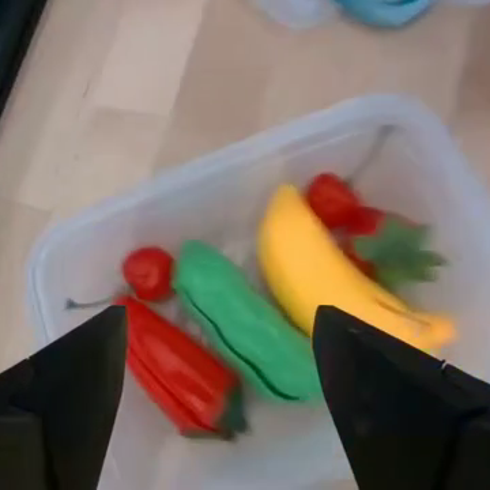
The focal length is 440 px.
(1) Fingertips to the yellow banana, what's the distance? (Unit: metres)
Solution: 0.081 m
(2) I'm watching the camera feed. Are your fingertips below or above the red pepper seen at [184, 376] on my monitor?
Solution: above
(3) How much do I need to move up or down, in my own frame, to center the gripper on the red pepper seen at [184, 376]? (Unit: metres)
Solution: 0.056 m down
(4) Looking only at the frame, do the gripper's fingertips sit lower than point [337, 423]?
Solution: no
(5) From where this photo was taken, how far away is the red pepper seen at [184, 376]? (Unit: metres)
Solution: 0.183 m
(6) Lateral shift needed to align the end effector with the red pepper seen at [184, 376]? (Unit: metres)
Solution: 0.010 m to the left
